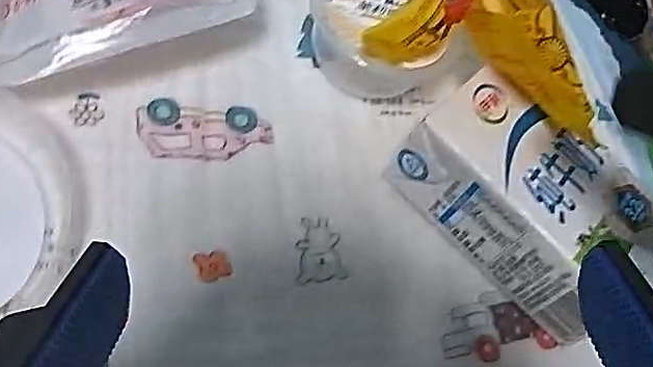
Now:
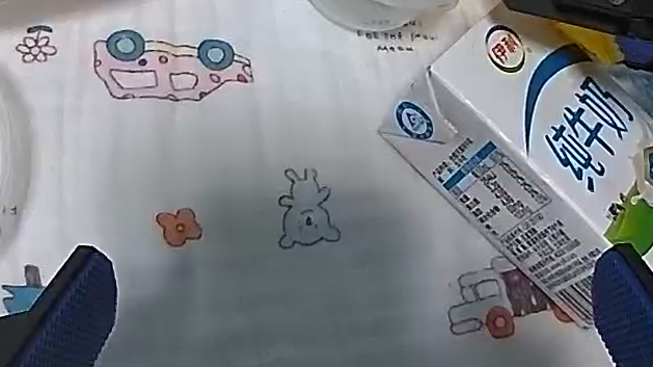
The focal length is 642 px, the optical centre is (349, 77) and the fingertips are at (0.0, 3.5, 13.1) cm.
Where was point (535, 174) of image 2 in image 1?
[514, 209]
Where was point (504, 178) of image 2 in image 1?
[488, 213]
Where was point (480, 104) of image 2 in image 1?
[467, 151]
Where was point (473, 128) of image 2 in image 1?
[462, 171]
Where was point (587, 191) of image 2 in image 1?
[558, 224]
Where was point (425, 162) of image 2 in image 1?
[421, 200]
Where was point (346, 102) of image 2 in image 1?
[353, 159]
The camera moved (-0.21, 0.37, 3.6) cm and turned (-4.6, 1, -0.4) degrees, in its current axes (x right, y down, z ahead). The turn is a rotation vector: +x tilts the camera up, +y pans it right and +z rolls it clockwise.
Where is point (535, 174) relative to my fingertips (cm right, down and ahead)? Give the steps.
Match in image 1: (514, 209)
Lens distortion: small
Without the rotation = (514, 209) rotated by (4.6, -1, 0.4) degrees = (499, 157)
Shift in x = 499 - 535 = -36 px
Pixels from centre = 499 - 349 = 150 px
Depth = (focal length × move right - pixels from centre × move ahead) / shift = (642 × (-0.21) - 150 × 3.6) / (-36) = (-134.82 - 540) / (-36) = -674.82 / (-36) = 18.7 cm
Right of the camera ≈ 5.7 cm
Down from the camera ≈ 2.9 cm
Offset = (right, down, depth) - fingertips = (5.7, 2.9, 18.7) - (0.0, 3.5, 13.1) = (5.7, -0.6, 5.6) cm
Would the fingertips close on that exact spot? no
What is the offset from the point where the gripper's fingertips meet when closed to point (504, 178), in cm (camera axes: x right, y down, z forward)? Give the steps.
Match in image 1: (488, 213)
Lens distortion: small
Without the rotation = (488, 213) rotated by (4.6, -1, 0.4) degrees = (474, 160)
Shift in x = 474 - 504 = -30 px
Pixels from centre = 474 - 349 = 125 px
Depth = (focal length × move right - pixels from centre × move ahead) / shift = (642 × (-0.21) - 125 × 3.6) / (-30) = (-134.82 - 450) / (-30) = -584.82 / (-30) = 19.5 cm
Right of the camera = (x - centre x) × depth / focal length = (504 - 349) × 19.5 / 642 = 4.7 cm
Down from the camera = (y - centre y) × depth / focal length = (178 - 77) × 19.5 / 642 = 3.1 cm
Offset = (right, down, depth) - fingertips = (4.7, 3.1, 19.5) - (0.0, 3.5, 13.1) = (4.7, -0.4, 6.4) cm
Would the fingertips close on that exact spot? no
